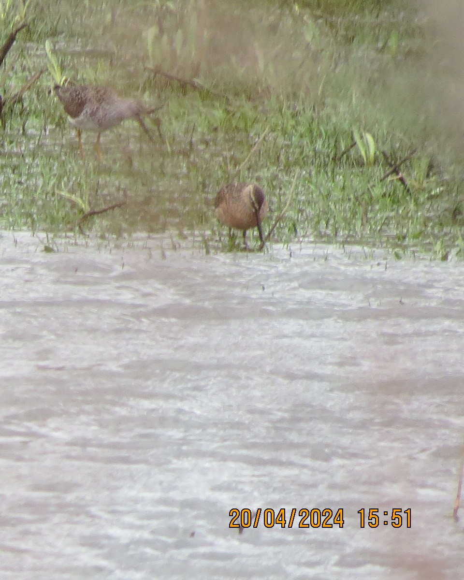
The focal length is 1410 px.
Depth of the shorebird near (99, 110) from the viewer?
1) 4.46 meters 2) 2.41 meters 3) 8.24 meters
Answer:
2
